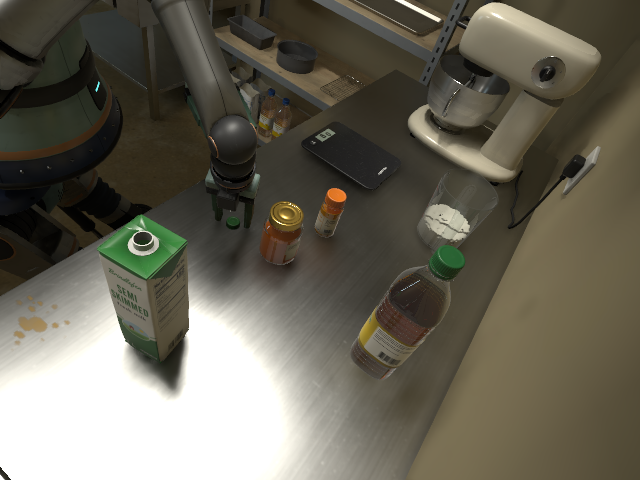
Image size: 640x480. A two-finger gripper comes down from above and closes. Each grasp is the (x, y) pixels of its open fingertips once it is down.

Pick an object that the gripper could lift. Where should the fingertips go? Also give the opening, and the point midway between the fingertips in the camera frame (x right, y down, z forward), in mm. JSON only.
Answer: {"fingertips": [[217, 226], [247, 221]], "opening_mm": 60, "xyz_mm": [-171, -32, 779]}

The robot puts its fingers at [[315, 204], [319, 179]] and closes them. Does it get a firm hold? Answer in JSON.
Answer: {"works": false, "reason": "slips"}

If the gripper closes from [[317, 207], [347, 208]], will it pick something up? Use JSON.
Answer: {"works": true}

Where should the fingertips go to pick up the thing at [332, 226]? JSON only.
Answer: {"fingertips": [[317, 202], [347, 212]]}

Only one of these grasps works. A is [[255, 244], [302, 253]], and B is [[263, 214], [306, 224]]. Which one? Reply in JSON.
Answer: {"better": "B", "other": "misses"}

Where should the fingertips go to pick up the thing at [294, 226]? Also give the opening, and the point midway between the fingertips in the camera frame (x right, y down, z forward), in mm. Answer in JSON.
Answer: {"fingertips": [[258, 220], [308, 232]], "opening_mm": 90, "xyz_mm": [-64, -24, 706]}

